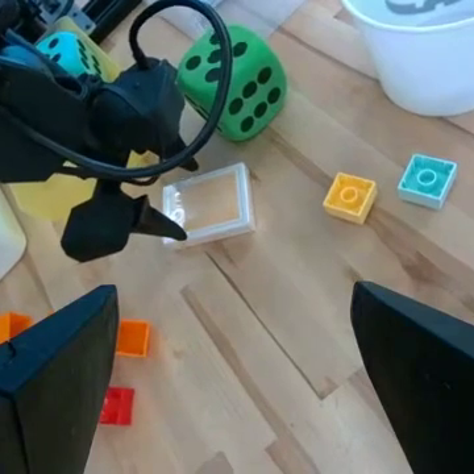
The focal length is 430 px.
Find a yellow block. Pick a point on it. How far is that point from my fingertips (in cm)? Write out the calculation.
Where the fingertips would meet: at (245, 307), depth ~ 10.9 cm
Yellow block: at (353, 191), depth ~ 34.8 cm
Forward = object depth - fingertip depth = 34.8 - 10.9 = 23.9 cm
Right of the fingertips ~ 11.1 cm
Down from the fingertips ~ -5.3 cm
Straight-line distance = sqrt(forward**2 + right**2 + down**2) = sqrt(23.9**2 + 11.1**2 + (-5.3)**2) = 26.9 cm
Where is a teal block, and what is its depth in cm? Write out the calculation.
Location: (425, 183)
Opposite edges: (419, 205), (434, 158)
Size in pixels = sqrt((434 - 419)**2 + (205 - 158)**2) = 49 px
True size ~ 3.7 cm
Distance = focal length * true size / size in pixels = 430 * 3.7 / 49 = 32.5 cm
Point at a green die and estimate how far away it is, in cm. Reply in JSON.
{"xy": [260, 79], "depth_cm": 39.1}
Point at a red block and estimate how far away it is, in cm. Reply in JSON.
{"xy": [116, 415], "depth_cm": 37.2}
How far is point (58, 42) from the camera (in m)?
0.539
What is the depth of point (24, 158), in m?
0.244
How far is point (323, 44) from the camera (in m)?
0.446
